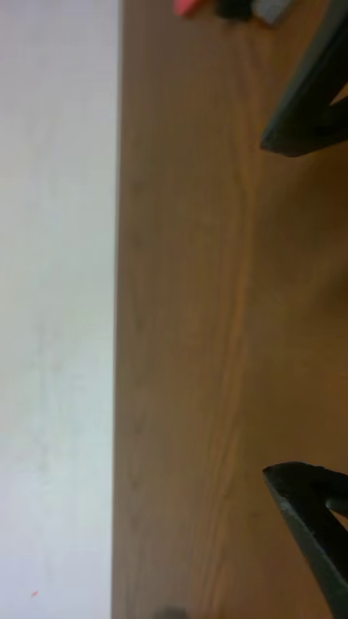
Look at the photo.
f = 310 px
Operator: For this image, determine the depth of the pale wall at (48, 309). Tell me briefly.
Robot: From the lens, the pale wall at (48, 309) is about 547 mm away.
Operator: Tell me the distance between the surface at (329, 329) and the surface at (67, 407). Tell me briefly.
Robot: Going straight from the surface at (329, 329) to the surface at (67, 407) covers 502 mm.
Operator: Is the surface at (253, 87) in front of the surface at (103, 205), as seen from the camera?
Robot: yes
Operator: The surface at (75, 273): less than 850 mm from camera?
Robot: yes
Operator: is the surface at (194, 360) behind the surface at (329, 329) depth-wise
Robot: yes
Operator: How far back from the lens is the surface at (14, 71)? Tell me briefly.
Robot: Measured from the camera, the surface at (14, 71) is 475 mm away.
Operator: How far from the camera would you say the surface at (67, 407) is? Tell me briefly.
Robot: The camera is separated from the surface at (67, 407) by 593 mm.
